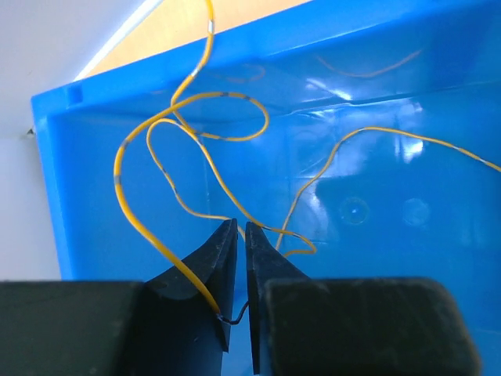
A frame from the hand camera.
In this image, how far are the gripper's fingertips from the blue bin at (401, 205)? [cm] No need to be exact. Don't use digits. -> Nine centimetres
